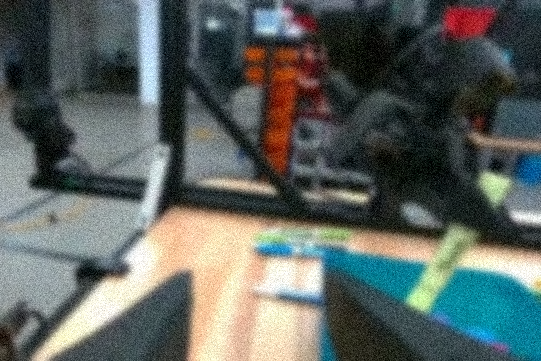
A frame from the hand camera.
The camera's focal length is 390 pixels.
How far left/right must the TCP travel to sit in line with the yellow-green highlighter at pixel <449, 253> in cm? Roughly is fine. 15 cm to the right
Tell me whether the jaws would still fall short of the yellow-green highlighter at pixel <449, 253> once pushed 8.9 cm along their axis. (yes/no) yes
